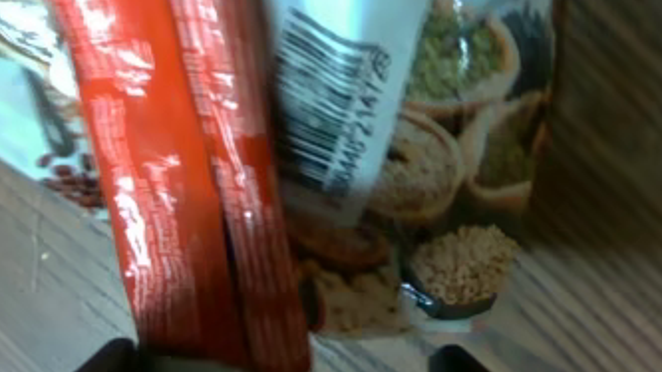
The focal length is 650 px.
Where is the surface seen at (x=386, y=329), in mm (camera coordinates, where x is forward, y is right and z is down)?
(104, 9, 22)

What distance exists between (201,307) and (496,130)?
44 millimetres

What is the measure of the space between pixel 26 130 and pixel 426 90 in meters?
0.065

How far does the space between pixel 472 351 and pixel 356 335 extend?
0.033m

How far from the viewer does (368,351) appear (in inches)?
5.43

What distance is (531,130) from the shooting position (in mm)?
87

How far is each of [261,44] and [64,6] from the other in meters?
0.022

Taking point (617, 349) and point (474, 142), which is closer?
point (474, 142)

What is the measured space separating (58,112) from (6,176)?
67mm

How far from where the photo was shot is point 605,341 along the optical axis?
11.8 cm

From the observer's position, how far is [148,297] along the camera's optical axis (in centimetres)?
8.3

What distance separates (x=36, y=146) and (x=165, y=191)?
3.8 centimetres

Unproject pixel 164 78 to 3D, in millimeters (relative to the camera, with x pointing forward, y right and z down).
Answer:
(71, -19, -12)

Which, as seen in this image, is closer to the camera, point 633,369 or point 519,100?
point 519,100

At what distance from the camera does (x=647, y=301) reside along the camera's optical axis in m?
0.112

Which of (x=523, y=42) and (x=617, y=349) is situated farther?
(x=617, y=349)

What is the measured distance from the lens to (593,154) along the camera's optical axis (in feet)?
0.340

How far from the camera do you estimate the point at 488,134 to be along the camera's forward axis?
8.3 cm

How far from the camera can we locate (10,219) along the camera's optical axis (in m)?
0.161

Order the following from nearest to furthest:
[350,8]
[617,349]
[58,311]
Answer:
[350,8] < [617,349] < [58,311]

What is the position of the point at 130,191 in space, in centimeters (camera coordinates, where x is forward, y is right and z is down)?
(7.8, -2.5, 0.1)

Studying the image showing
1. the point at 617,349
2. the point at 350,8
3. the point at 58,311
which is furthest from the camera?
the point at 58,311

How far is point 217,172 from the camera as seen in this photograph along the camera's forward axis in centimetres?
7.6
